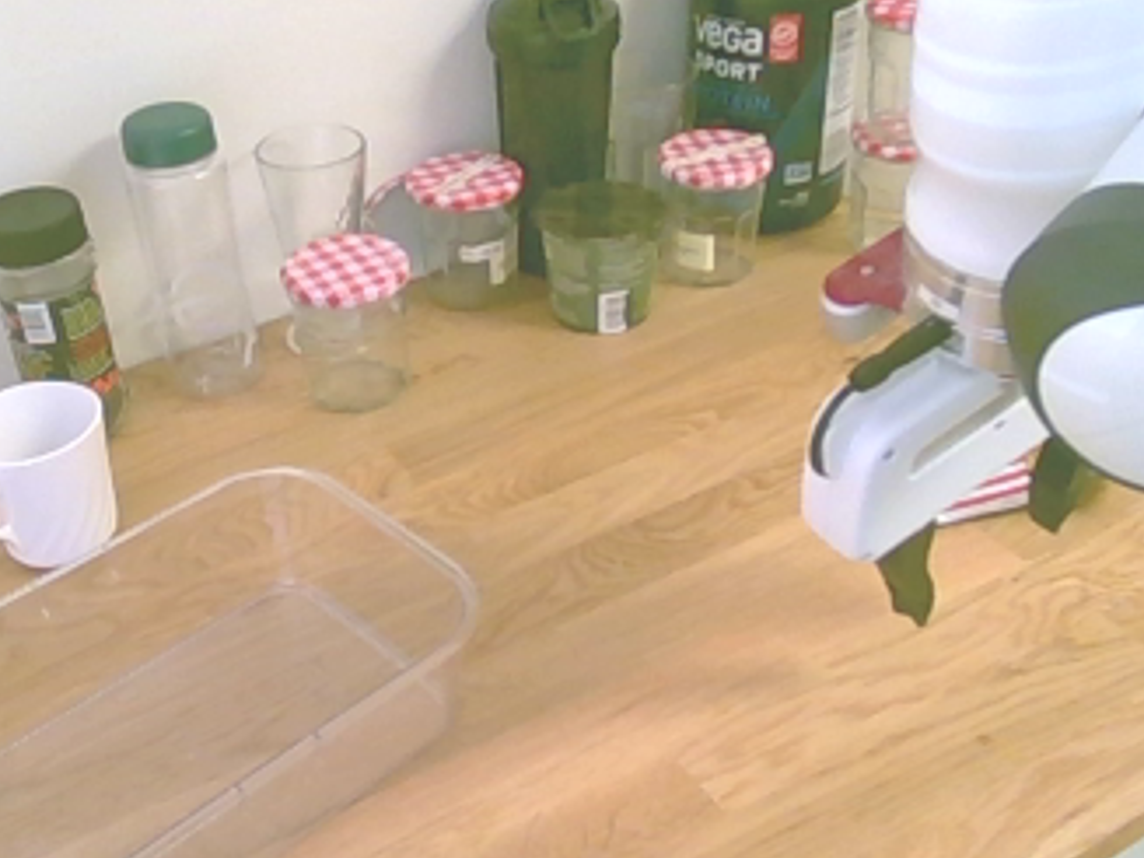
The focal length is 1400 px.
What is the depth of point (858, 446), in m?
0.524
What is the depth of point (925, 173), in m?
0.491
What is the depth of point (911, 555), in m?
0.599
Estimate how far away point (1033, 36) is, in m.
0.420
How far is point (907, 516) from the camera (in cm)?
56.2
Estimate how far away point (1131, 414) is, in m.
0.375
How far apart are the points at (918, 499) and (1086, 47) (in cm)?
19.8
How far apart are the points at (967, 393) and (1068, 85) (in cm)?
13.7
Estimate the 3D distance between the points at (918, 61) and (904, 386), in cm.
12.5
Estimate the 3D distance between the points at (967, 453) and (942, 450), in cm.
1.7
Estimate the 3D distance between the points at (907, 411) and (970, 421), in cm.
4.6
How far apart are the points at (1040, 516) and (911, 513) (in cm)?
15.4
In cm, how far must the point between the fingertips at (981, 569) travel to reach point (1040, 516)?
4.1
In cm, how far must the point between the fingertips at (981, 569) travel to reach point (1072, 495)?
5.4
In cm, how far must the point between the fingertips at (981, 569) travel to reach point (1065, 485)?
5.5
